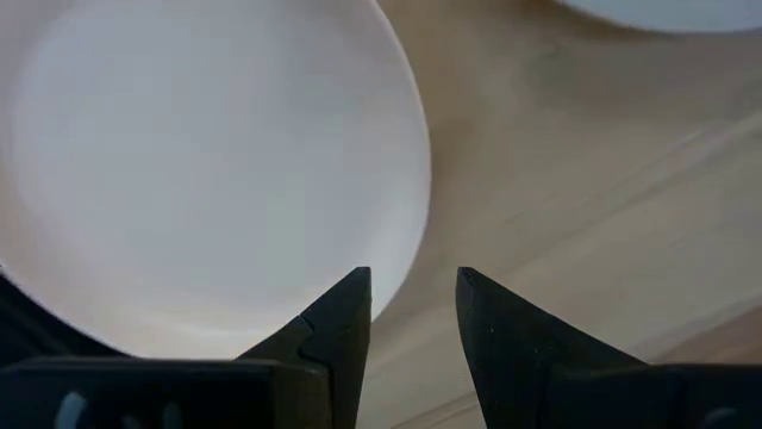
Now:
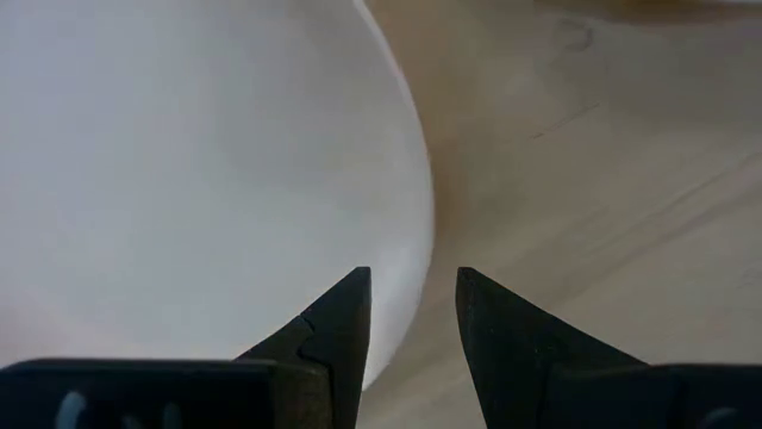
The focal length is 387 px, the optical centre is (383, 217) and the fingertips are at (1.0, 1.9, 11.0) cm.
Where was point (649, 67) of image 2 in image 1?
[606, 75]
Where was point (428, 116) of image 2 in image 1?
[430, 104]
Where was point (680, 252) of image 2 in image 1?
[627, 223]
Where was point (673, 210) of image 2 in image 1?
[622, 188]
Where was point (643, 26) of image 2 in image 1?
[601, 44]
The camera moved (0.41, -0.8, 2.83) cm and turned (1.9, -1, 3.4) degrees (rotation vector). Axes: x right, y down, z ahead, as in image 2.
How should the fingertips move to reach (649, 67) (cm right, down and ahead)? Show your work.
Same point in image 1: (606, 75)
Lens distortion: small
With the camera's turn undone = (606, 75) rotated by (-1.9, 1, -3.4) degrees = (604, 75)
Shift in x = 604 − 649 = -45 px
Pixels from centre = 604 − 383 = 221 px
Depth = (focal length × move right − pixels from centre × move ahead) ÷ shift = (387 × 0.41 − 221 × 2.83) ÷ (-45) = (158.67 − 625.43) ÷ (-45) = -466.76 ÷ (-45) = 10.4 cm
Right of the camera ≈ 7.3 cm
Down from the camera ≈ -4.1 cm
From the fingertips = (right, down, depth) − fingertips = (7.3, -4.1, 10.4) − (1.0, 1.9, 11.0) = (6.3, -6.0, -0.6) cm
Between the fingers? no
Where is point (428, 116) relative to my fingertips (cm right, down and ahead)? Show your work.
Same point in image 1: (430, 104)
Lens distortion: small
With the camera's turn undone = (430, 104) rotated by (-1.9, 1, -3.4) degrees = (430, 115)
Shift in x = 430 − 428 = 2 px, too small to triangulate
Estimated depth ≈ 11.0 cm
Right of the camera = (x − centre x) × depth ÷ focal length = (428 − 383) × 11.0 ÷ 387 = 1.3 cm
Down from the camera = (y − centre y) × depth ÷ focal length = (116 − 217) × 11.0 ÷ 387 = -2.9 cm
From the fingertips = (right, down, depth) − fingertips = (1.3, -2.9, 11.0) − (1.0, 1.9, 11.0) = (0.3, -4.8, 0.0) cm
Between the fingers? no
